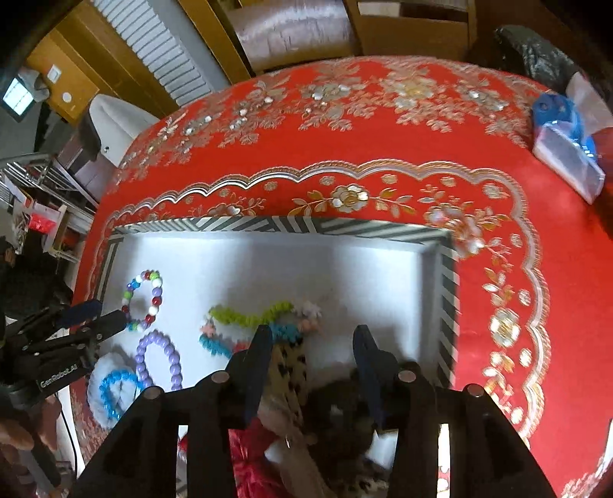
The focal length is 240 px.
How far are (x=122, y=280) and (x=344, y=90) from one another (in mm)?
350

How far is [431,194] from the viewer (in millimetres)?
160

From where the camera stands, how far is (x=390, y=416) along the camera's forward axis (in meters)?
0.064

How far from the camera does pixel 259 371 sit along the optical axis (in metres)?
0.088

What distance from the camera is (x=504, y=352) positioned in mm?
113

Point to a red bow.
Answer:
[249, 460]

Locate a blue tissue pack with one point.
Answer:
(567, 134)

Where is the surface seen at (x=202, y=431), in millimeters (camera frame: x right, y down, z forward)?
(-30, 46, 51)

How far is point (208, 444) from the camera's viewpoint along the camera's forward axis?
4.7cm

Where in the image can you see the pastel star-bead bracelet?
(241,319)

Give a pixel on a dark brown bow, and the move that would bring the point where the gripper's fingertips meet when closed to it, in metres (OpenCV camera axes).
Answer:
(341, 414), offset (0.017, 0.045, -0.014)

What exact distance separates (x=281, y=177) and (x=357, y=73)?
20.7 centimetres

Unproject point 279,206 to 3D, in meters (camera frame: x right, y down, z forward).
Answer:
(-0.025, -0.054, 0.191)

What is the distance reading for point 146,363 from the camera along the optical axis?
0.580 ft

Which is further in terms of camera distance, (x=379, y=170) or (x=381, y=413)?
(x=379, y=170)

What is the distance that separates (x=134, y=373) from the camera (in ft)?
0.545

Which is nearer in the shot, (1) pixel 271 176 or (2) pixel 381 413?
(2) pixel 381 413

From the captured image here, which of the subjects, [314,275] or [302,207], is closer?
[314,275]

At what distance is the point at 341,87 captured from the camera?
0.742 feet

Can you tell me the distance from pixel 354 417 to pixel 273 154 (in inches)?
9.04

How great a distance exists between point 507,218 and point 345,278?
14.5 cm

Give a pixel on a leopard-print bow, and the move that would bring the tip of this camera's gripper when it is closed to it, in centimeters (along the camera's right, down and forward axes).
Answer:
(289, 375), offset (-1.3, 2.7, 0.3)
